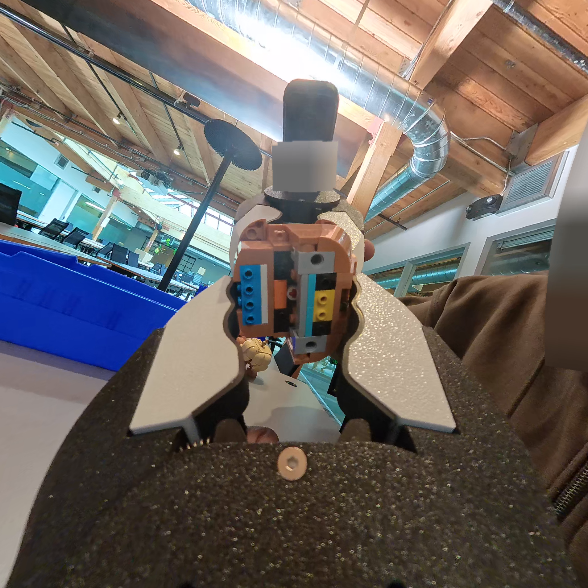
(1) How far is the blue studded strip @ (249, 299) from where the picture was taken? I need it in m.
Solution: 0.12 metres.
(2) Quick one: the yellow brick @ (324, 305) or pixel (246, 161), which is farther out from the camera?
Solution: Pixel (246, 161).
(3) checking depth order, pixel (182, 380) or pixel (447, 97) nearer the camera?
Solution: Pixel (182, 380).
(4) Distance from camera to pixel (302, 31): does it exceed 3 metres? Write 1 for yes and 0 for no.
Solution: 0
